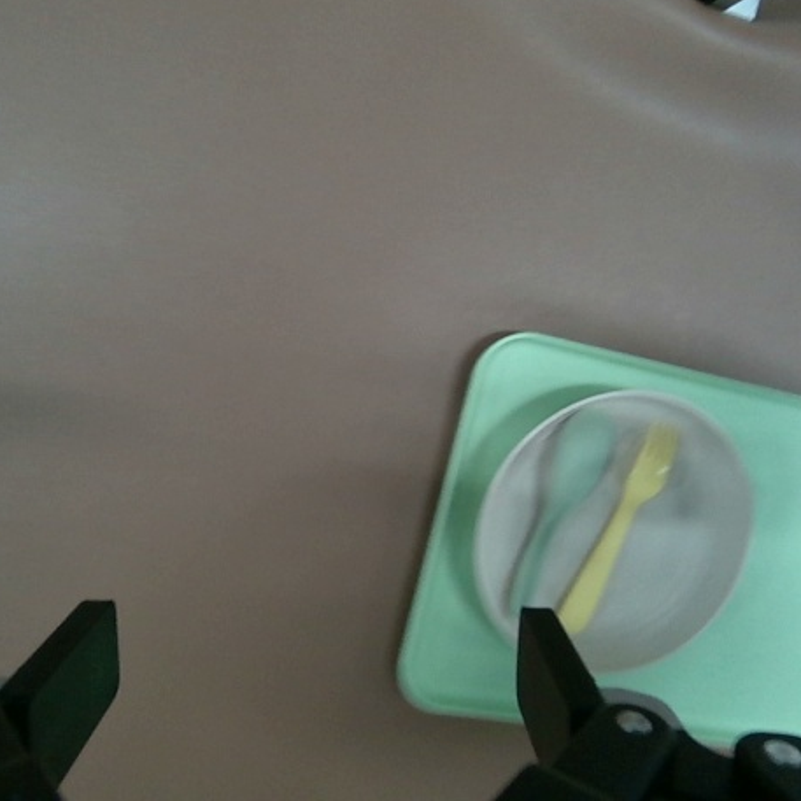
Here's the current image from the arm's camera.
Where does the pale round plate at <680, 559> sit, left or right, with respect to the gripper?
right
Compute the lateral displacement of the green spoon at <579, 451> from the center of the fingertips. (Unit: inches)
6.0 in to the right
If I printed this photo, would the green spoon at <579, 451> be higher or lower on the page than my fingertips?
higher
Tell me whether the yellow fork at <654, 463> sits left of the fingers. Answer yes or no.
no
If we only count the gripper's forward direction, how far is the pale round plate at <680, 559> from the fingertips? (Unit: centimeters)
29.9 cm
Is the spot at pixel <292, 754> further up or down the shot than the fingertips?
down
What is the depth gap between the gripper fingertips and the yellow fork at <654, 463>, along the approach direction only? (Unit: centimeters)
29.0 cm
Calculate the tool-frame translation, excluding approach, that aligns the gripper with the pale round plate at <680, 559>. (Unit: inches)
9.1 in to the right and 3.3 in down
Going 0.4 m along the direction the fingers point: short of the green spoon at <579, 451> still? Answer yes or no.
no
